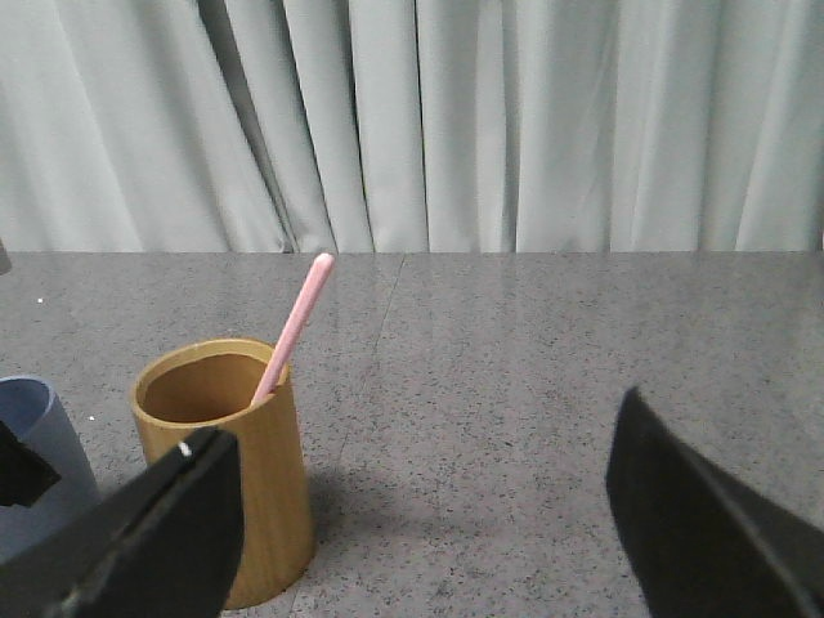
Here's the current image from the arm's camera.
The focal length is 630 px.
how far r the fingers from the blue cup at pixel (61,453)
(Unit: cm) 31.6
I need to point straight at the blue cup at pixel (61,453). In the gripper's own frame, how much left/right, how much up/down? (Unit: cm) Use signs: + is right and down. [-19.8, 13.8]
